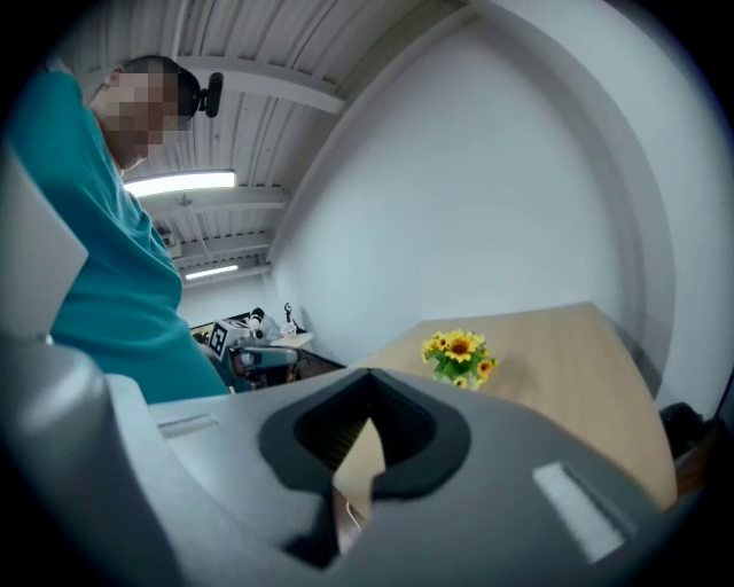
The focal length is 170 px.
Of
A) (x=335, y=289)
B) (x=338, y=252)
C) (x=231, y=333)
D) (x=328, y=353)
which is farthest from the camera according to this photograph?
(x=328, y=353)

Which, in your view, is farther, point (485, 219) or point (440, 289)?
point (440, 289)

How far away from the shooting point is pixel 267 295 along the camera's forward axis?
457.5cm

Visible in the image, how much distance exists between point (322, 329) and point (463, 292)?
2.116 metres

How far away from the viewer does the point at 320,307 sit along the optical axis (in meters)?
2.397

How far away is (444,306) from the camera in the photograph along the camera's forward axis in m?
1.060

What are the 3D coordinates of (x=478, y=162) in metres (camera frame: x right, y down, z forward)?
(0.573, -0.663, 0.692)

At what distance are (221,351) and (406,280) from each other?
1144 mm

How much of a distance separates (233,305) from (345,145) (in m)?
4.672

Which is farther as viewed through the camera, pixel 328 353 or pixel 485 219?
pixel 328 353

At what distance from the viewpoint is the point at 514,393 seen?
30.4cm

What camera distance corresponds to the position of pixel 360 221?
1441 millimetres

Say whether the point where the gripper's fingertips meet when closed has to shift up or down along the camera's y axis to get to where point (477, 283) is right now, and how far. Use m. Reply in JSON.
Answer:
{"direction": "up", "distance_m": 0.084}

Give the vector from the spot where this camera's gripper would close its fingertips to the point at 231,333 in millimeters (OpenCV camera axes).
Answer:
(-231, 23, 143)

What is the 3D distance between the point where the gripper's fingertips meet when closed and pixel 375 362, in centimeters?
71.5

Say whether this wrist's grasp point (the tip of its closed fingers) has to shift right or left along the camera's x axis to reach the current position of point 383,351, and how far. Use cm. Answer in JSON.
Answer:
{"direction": "right", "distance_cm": 8.4}

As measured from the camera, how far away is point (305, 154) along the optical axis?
172.0cm

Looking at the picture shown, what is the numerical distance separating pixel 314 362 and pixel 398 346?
2683mm

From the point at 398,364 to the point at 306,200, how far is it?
2212mm

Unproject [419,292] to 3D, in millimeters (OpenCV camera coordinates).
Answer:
(353, 25, 1184)

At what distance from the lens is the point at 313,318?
106.38 inches

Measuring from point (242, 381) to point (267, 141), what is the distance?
2.339 meters

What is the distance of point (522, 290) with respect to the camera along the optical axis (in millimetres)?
697

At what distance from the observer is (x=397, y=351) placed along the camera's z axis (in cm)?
82.0

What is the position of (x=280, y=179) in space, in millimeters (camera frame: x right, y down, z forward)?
(-1288, -1606, 2123)

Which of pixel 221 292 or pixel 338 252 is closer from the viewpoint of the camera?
pixel 338 252

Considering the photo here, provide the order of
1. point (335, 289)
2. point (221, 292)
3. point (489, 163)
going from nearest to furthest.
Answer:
point (489, 163), point (335, 289), point (221, 292)
